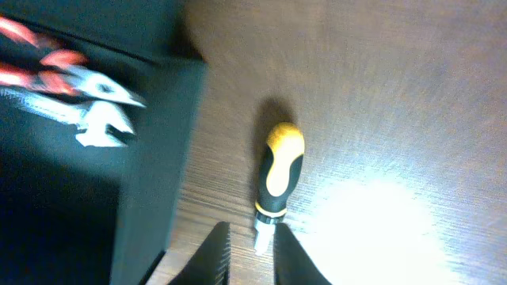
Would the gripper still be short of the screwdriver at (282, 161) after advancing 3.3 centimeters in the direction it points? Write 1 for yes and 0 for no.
1

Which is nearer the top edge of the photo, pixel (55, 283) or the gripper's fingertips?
The gripper's fingertips

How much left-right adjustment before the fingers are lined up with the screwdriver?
Right: 2.0 centimeters

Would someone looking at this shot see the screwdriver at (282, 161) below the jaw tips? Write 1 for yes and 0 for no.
0

